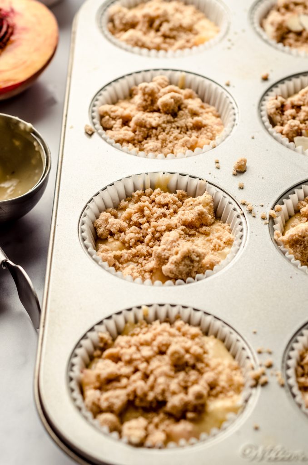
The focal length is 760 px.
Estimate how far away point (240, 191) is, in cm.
33.1
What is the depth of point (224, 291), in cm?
29.7
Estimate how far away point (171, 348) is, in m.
0.277
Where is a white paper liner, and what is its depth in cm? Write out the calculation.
Location: (149, 317)
Opposite edges: (71, 356), (250, 352)
Span in the image = √((250 − 71)² + (356 − 352)²) = 179 px
Real span ≈ 6.7 cm
Depth = focal length × real span ÷ span in the image = 760 × 6.7 ÷ 179 = 28.4 cm
